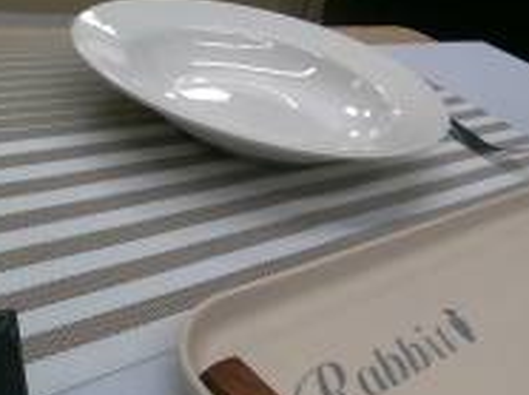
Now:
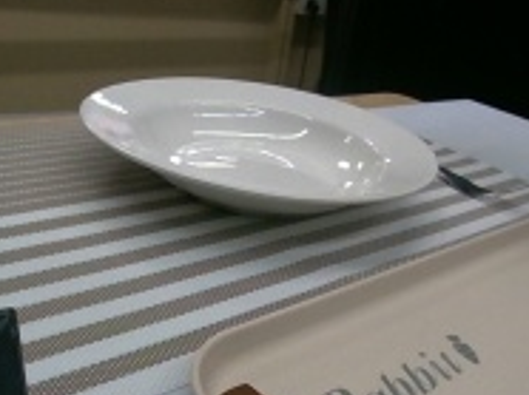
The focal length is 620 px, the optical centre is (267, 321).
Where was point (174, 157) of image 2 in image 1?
[171, 92]
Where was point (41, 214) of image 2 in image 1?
[25, 145]
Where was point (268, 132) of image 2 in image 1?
[273, 67]
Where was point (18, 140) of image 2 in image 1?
[3, 56]
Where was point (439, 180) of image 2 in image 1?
[448, 135]
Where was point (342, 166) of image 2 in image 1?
[349, 112]
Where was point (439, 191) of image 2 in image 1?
[446, 146]
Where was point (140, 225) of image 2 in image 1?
[132, 165]
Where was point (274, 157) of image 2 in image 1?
[277, 96]
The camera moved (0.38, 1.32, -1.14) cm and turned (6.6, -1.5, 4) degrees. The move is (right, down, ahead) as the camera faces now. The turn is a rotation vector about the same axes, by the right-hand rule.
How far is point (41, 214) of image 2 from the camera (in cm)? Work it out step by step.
Same point in image 1: (25, 145)
Lens distortion: small
Corrected for the turn = (25, 145) rotated by (-6.6, 1.5, -4) degrees = (40, 237)
Shift in y = 237 - 214 = 23 px
Pixels from centre = 237 - 321 = -84 px
Depth = (focal length * move down - pixels from centre * move ahead) / shift = (620 * 1.32 - (-84) * (-1.14)) / 23 = (818.4 - 95.76) / 23 = 722.64 / 23 = 31.4 cm
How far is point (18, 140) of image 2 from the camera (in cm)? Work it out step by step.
Same point in image 1: (3, 56)
Lens distortion: small
Corrected for the turn = (3, 56) rotated by (-6.6, 1.5, -4) degrees = (17, 156)
Shift in y = 156 - 140 = 16 px
Pixels from centre = 156 - 321 = -165 px
Depth = (focal length * move down - pixels from centre * move ahead) / shift = (620 * 1.32 - (-165) * (-1.14)) / 16 = (818.4 - 188.1) / 16 = 630.3 / 16 = 39.4 cm
